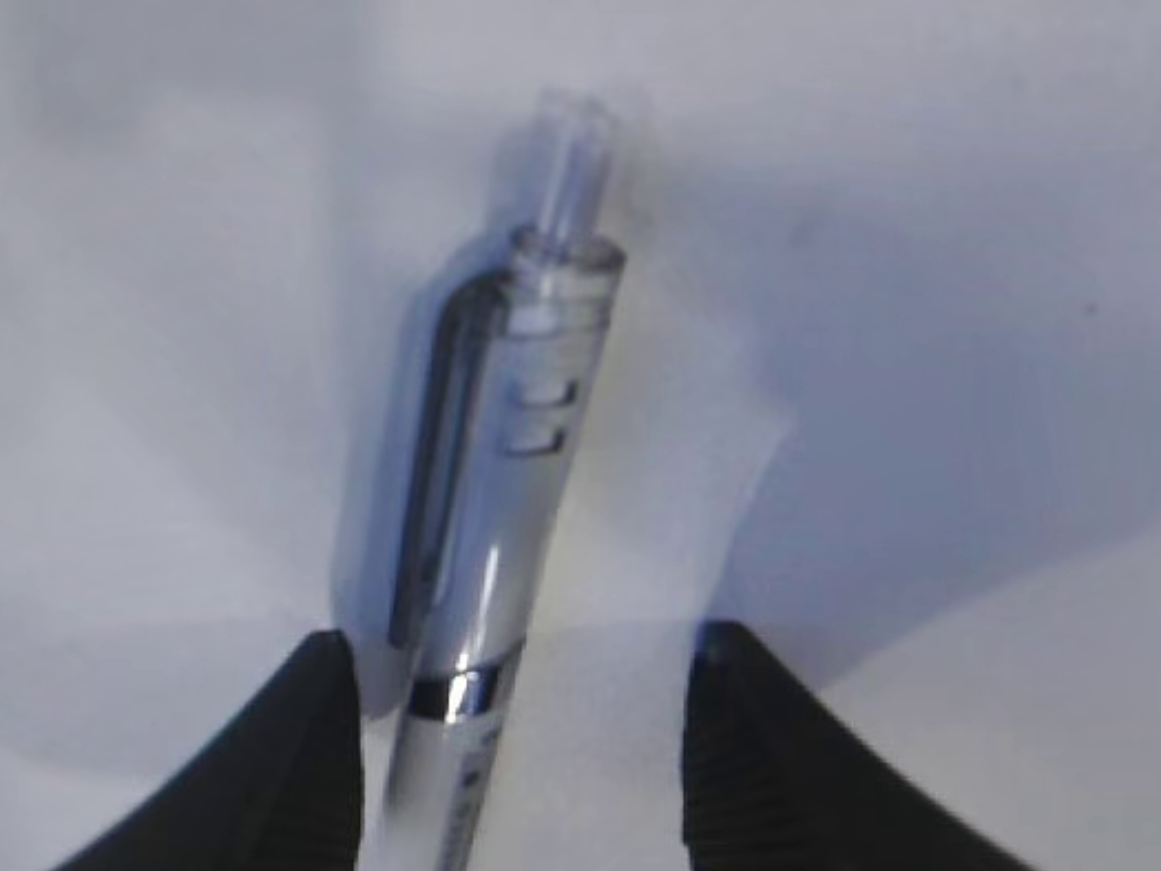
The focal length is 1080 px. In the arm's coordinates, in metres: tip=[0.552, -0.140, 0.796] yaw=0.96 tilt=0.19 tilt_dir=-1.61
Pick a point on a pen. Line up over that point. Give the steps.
Pen: pixel (518, 339)
Spot straight below the gripper: (515, 658)
Gap right in the picture ≈ 0.000 m
Gap up in the picture ≈ 0.040 m
Picture right, in the arm's axes = (cos(yaw), sin(yaw)) = (cos(0.96), sin(0.96)) = (0.574, 0.819)
Picture up, in the arm's axes = (-sin(yaw), cos(yaw)) = (-0.819, 0.574)
Move = gap right × picture right + gap up × picture up = 0.000 × (0.574, 0.819) + 0.040 × (-0.819, 0.574) = (-0.033, 0.023) m
New position = tip + move = (0.552, -0.140) + (-0.033, 0.023) = (0.519, -0.117) m
Distance to move = √((-0.033)² + 0.023²) = 0.040 m
Lined up to begin with (within 0.02 m)? 0.040 ≥ 0.02, so no
